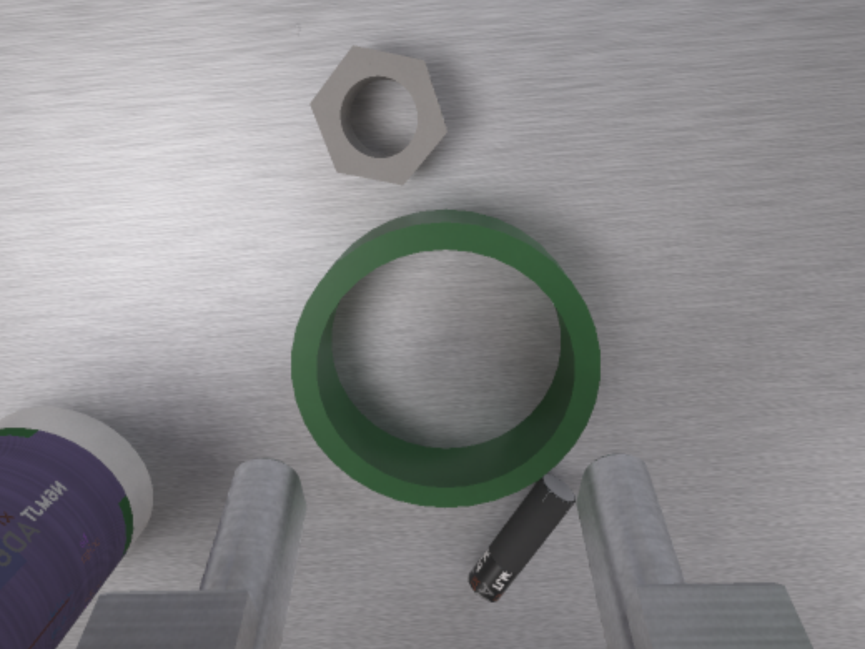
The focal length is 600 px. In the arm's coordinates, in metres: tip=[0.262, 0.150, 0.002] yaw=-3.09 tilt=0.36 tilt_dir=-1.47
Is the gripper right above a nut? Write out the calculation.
Nut: at (340, 115)
Where the gripper would land: (444, 356)
Offset right in the image ≈ -0.027 m
Offset up in the image ≈ 0.076 m
Image right, in the arm's axes = (cos(yaw), sin(yaw)) = (cos(-3.09), sin(-3.09)) = (-0.999, -0.052)
Image up, in the arm's axes = (-sin(yaw), cos(yaw)) = (0.052, -0.999)
Move = offset right × image right + offset up × image up = -0.027 × (-0.999, -0.052) + 0.076 × (0.052, -0.999) = (0.031, -0.075) m
Target = tip + move = (0.262, 0.150) + (0.031, -0.075) = (0.293, 0.075) m
Length of the move = √(0.031² + (-0.075)²) = 0.081 m
Lined up (within 0.02 m)? 0.081 ≥ 0.02, so no
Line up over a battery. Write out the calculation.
Battery: at (521, 538)
Where the gripper would land: (444, 356)
Offset right in the image ≈ 0.026 m
Offset up in the image ≈ -0.062 m
Image right, in the arm's axes = (cos(yaw), sin(yaw)) = (cos(-3.09), sin(-3.09)) = (-0.999, -0.052)
Image up, in the arm's axes = (-sin(yaw), cos(yaw)) = (0.052, -0.999)
Move = offset right × image right + offset up × image up = 0.026 × (-0.999, -0.052) + (-0.062) × (0.052, -0.999) = (-0.029, 0.061) m
Target = tip + move = (0.262, 0.150) + (-0.029, 0.061) = (0.233, 0.211) m
Length of the move = √((-0.029)² + 0.061²) = 0.068 m
Lined up before moving (within 0.02 m)? 0.068 ≥ 0.02, so no
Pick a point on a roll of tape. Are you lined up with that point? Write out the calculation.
Roll of tape: at (446, 465)
Where the gripper would land: (444, 356)
Offset right in the image ≈ 0.000 m
Offset up in the image ≈ -0.035 m
Image right, in the arm's axes = (cos(yaw), sin(yaw)) = (cos(-3.09), sin(-3.09)) = (-0.999, -0.052)
Image up, in the arm's axes = (-sin(yaw), cos(yaw)) = (0.052, -0.999)
Move = offset right × image right + offset up × image up = 0.000 × (-0.999, -0.052) + (-0.035) × (0.052, -0.999) = (-0.002, 0.035) m
Target = tip + move = (0.262, 0.150) + (-0.002, 0.035) = (0.260, 0.185) m
Length of the move = √((-0.002)² + 0.035²) = 0.035 m
Lined up (within 0.02 m)? 0.035 ≥ 0.02, so no
